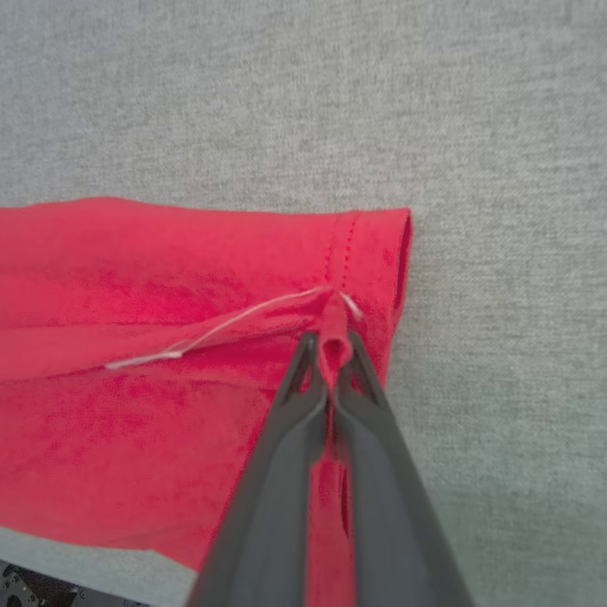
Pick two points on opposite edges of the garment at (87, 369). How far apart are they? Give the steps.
True size ≈ 12.9 cm
Edges: (81, 543), (94, 198)
Size in pixels = √((94 − 81)² + (543 − 198)²) = 345 px
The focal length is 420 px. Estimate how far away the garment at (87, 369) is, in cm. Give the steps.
Distance = focal length × true size / size in pixels = 420 × 12.9 / 345 = 15.7 cm
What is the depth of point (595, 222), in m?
0.11
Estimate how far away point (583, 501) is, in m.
0.11
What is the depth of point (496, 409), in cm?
11.4
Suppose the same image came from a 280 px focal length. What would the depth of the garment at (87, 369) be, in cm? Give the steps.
Distance = focal length × true size / size in pixels = 280 × 12.9 / 345 = 10.5 cm
